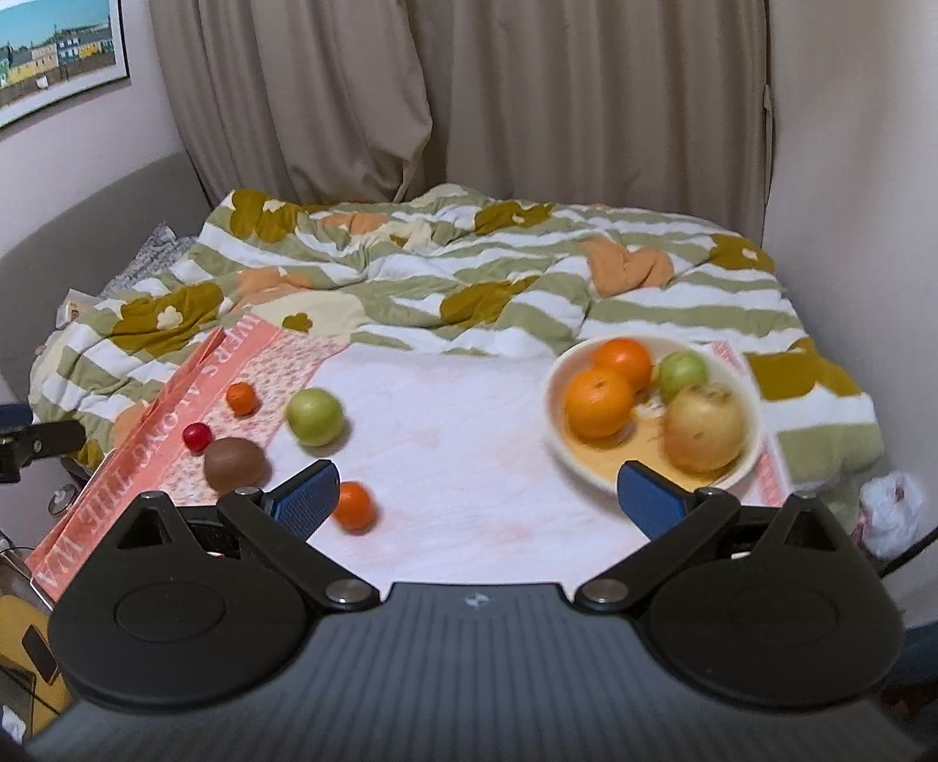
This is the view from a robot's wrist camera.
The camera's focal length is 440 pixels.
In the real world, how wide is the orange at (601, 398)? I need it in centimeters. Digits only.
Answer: 5.6
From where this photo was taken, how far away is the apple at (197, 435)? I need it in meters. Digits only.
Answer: 0.382
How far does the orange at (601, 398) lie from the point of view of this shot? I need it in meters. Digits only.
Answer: 0.338
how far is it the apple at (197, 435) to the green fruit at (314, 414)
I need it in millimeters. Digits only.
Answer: 150
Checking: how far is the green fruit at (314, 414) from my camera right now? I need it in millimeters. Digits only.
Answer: 365
